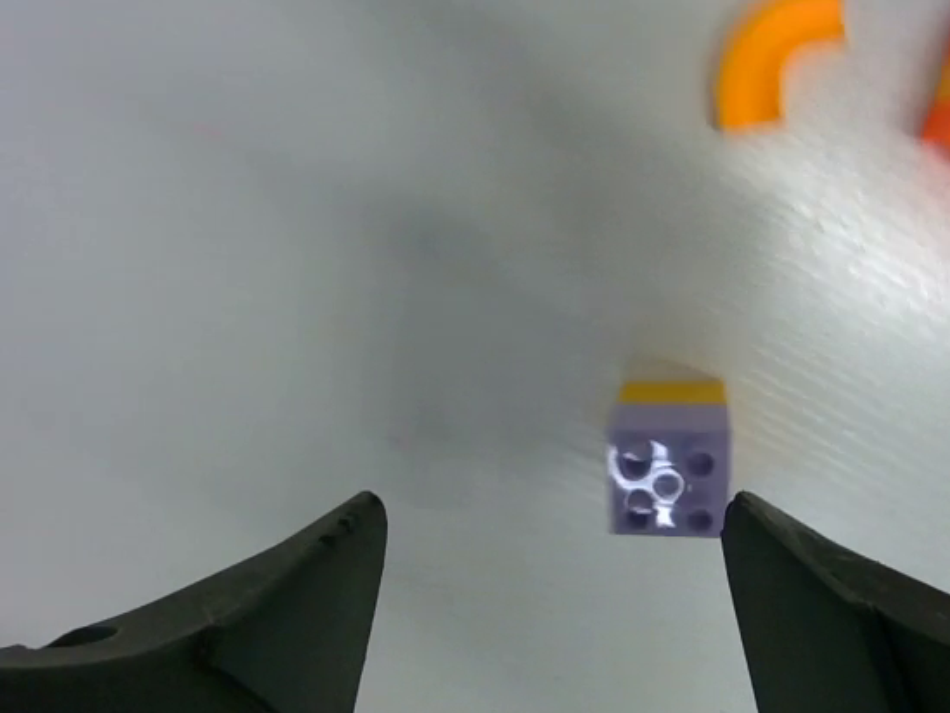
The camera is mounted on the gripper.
side offset from the fingertips to the purple brick seen at (667, 449) (centimeters) = 2.9 to the right
the purple brick seen at (667, 449) forward offset from the fingertips along the gripper's axis (centimeters) = 2.7
